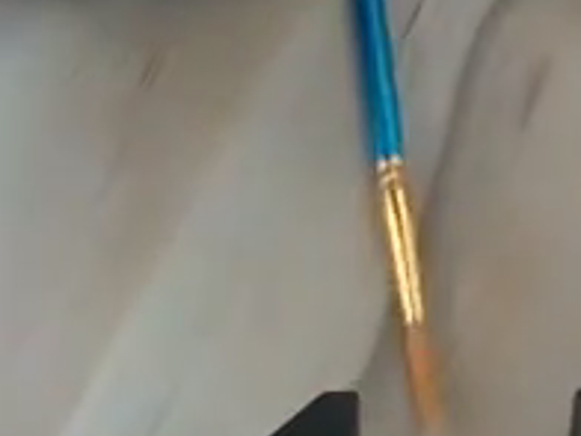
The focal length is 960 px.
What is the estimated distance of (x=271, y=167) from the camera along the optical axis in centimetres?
15.6

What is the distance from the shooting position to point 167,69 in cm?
16.5

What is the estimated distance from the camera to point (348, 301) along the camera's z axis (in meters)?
0.14

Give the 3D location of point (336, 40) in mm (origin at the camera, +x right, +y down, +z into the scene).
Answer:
(8, -30, 166)

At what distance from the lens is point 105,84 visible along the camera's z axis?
6.49 inches

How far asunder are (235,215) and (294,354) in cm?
2.5

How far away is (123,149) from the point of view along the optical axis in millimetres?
159

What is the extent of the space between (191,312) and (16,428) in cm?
2.9

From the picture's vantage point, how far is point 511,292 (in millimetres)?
143

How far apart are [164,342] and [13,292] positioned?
2.5 centimetres

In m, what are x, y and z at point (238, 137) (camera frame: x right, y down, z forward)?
(-0.008, -0.013, 0.159)

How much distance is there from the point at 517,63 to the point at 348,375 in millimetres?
62

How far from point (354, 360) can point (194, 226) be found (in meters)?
0.03

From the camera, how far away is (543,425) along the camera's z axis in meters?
0.13

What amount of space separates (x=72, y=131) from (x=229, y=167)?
2.7cm

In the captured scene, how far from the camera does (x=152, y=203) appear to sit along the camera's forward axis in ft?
0.51

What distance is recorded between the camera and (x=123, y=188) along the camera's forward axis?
155 mm

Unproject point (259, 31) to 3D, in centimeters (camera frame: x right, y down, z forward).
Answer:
(-0.5, -3.2, 16.8)
